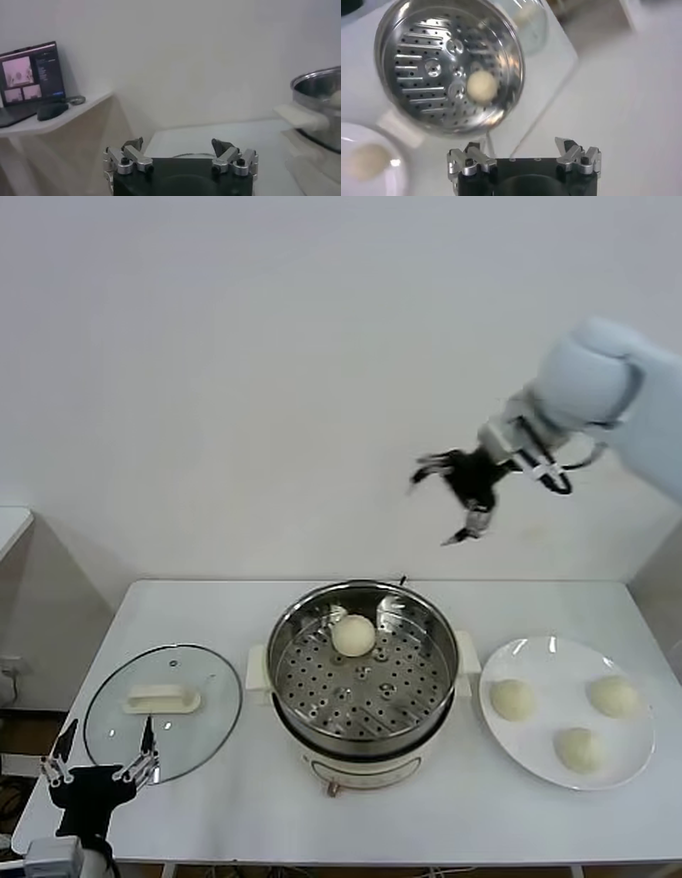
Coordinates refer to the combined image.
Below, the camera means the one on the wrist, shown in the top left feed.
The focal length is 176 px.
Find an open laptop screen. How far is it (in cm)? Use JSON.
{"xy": [33, 74], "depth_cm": 77.1}
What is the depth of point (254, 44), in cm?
61.9
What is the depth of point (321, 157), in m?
0.273
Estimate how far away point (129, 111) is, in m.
0.786
